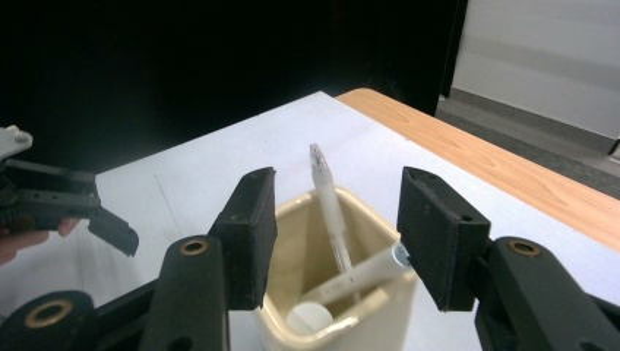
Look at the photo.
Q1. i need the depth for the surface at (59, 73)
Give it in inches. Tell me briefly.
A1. The surface at (59, 73) has a depth from the camera of 33.6 inches.

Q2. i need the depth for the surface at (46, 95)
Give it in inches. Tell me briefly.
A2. The surface at (46, 95) has a depth from the camera of 34.0 inches.

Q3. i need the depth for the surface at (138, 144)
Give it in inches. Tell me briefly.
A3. The surface at (138, 144) has a depth from the camera of 41.6 inches.

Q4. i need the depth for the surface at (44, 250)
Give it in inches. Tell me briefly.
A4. The surface at (44, 250) has a depth from the camera of 12.7 inches.

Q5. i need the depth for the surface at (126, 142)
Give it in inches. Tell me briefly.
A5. The surface at (126, 142) has a depth from the camera of 40.7 inches.

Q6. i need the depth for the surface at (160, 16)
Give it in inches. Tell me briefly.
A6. The surface at (160, 16) has a depth from the camera of 36.3 inches.

